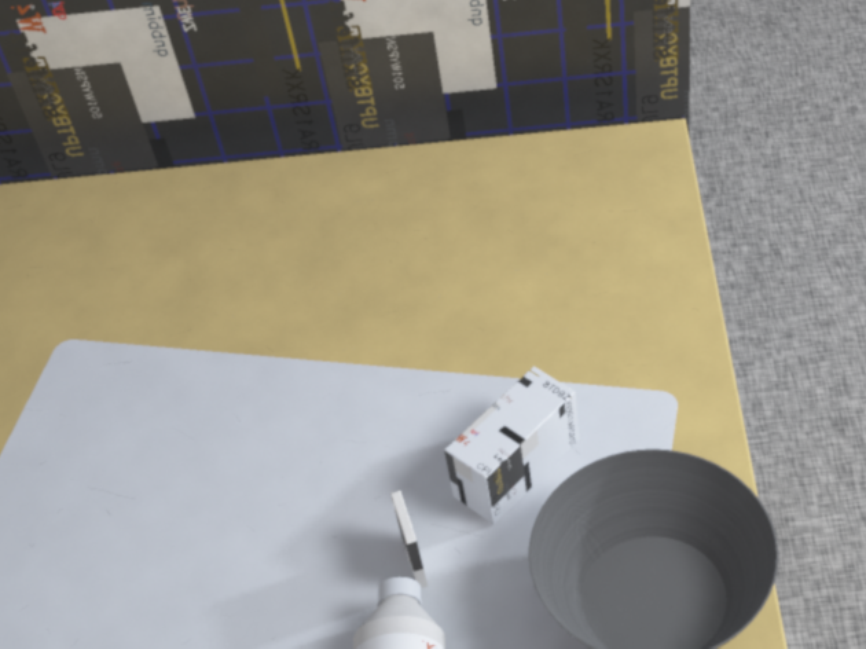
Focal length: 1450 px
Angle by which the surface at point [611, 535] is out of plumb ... 31 degrees
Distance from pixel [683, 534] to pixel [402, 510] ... 0.204 m
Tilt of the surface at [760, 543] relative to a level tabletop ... 65 degrees
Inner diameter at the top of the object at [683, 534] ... 0.164 m
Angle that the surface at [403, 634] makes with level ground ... 13 degrees
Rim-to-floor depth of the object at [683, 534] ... 0.062 m
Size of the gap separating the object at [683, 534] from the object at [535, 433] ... 0.049 m
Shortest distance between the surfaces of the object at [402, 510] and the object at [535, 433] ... 0.045 m
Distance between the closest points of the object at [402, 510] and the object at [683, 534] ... 0.079 m
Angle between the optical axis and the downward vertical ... 42 degrees
